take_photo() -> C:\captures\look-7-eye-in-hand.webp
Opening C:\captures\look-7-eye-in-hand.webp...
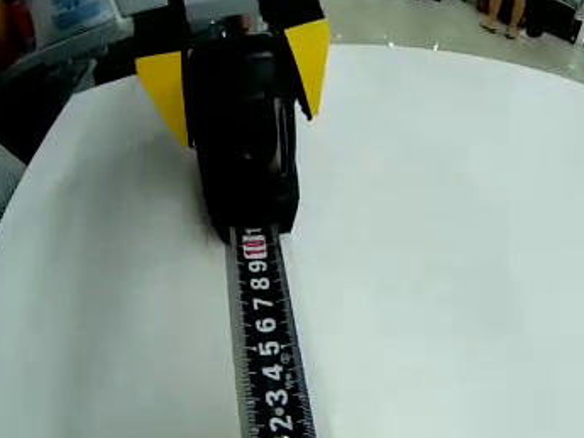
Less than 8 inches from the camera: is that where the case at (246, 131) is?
Yes.
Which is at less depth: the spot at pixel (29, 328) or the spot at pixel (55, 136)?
I'd say the spot at pixel (29, 328).
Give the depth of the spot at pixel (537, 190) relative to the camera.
8 inches from the camera.
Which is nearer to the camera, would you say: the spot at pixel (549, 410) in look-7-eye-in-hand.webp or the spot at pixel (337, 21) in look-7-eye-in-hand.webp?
The spot at pixel (549, 410) in look-7-eye-in-hand.webp is in front.
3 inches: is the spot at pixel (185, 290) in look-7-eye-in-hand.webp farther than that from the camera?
Yes.
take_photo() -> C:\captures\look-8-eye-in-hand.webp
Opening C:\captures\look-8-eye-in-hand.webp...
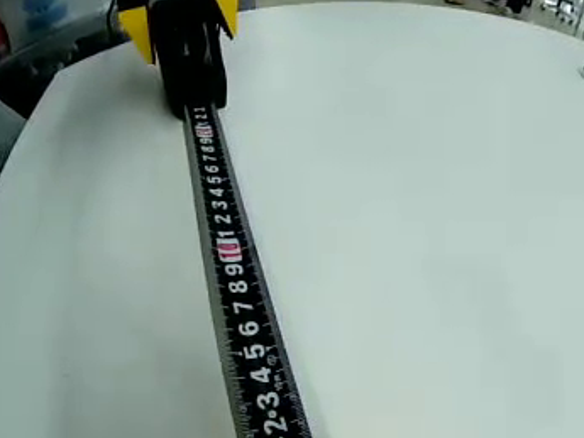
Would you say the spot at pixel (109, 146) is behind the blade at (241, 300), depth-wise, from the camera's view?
Yes.
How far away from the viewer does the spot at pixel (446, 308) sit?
The spot at pixel (446, 308) sits about 6 inches away.
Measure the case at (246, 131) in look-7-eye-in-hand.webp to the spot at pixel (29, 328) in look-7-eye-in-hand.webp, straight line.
It's about 6 inches.
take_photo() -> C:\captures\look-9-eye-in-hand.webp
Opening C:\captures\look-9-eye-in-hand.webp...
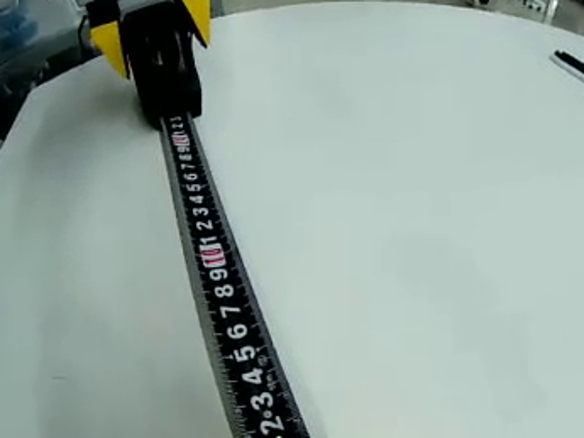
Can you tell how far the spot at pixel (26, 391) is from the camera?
Close to 5 inches.
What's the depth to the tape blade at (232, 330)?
Estimated at 5 inches.
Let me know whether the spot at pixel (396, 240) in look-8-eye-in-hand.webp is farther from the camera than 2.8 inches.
Yes.
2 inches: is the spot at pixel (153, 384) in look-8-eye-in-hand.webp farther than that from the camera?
Yes.
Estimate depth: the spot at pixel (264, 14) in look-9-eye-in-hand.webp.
That's 16 inches.
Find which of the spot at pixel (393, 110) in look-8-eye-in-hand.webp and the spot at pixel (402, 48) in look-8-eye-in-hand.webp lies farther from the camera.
My answer is the spot at pixel (402, 48) in look-8-eye-in-hand.webp.
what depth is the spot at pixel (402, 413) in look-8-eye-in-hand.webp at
About 5 inches.
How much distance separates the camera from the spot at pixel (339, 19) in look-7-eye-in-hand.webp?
103 inches, roughly.
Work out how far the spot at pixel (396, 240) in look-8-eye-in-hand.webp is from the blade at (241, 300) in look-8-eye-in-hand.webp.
The distance is about 3 inches.
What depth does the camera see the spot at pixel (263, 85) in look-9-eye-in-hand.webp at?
Its depth is about 11 inches.
